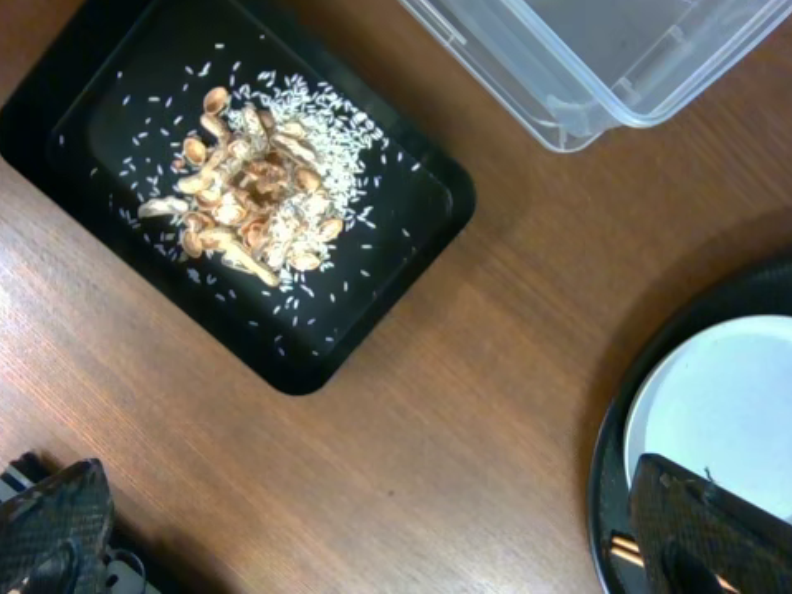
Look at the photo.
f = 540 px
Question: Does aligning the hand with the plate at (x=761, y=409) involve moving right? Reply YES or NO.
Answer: YES

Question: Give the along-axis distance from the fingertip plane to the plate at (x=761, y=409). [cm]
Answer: 23.9

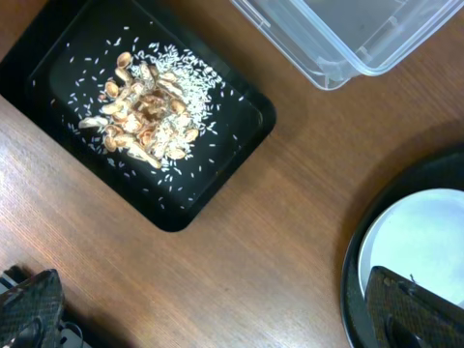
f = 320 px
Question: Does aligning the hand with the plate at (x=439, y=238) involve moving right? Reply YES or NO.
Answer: YES

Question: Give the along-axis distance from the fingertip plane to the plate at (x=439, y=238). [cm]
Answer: 24.1

